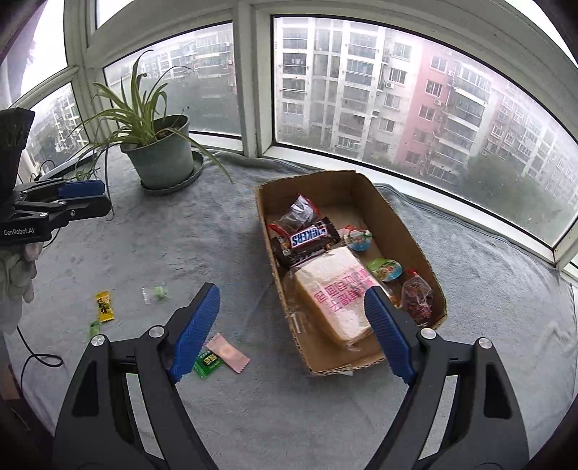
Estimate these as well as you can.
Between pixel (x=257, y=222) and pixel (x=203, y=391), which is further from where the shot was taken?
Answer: The farther one is pixel (x=257, y=222).
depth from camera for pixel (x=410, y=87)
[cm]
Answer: That's 27.8 cm.
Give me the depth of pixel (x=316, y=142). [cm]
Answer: 43.2 cm, roughly.
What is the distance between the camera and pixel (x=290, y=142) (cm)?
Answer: About 45.4 cm.
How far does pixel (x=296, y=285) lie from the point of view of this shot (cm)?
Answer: It's about 24.4 cm away.
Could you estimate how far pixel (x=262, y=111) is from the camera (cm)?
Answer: That's 38.7 cm.
